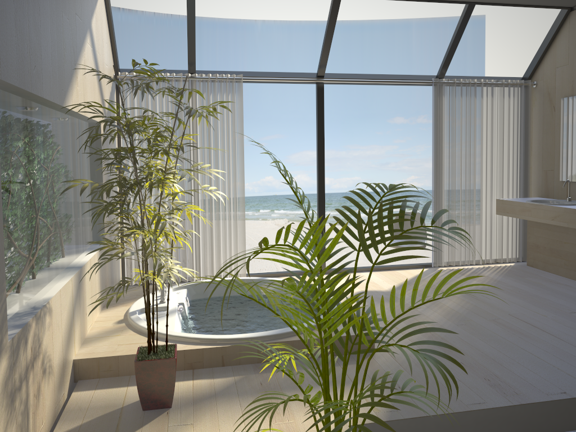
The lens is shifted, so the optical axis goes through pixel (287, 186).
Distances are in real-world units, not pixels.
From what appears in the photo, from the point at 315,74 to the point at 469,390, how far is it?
354 centimetres

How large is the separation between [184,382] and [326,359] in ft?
4.96

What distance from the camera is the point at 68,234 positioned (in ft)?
9.84

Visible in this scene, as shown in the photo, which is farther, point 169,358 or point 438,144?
point 438,144

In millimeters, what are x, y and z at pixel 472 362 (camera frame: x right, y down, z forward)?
(1120, 1072, 3026)

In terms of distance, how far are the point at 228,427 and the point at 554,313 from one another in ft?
9.50

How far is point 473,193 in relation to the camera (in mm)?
5579

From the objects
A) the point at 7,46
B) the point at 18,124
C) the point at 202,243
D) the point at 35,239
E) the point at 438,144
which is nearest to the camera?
the point at 7,46

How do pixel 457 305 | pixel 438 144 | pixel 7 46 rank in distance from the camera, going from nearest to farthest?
pixel 7 46
pixel 457 305
pixel 438 144

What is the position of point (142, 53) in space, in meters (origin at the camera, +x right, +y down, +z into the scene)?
(-4.19, -3.80, 14.28)

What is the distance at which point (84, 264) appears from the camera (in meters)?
3.23

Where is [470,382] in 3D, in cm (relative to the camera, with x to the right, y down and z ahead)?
(101, 109, 276)

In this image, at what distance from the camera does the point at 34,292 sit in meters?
2.32

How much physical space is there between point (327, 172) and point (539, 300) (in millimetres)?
11585

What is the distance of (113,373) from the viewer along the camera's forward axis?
9.48ft

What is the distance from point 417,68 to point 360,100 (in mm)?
1980

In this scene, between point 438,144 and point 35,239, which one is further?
point 438,144

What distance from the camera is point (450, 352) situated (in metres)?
3.19

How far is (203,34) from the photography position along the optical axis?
15.0 m

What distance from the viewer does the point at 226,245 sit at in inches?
199

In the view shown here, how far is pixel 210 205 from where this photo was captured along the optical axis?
503 cm

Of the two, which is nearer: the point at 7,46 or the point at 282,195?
the point at 7,46

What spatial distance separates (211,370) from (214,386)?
0.21 meters
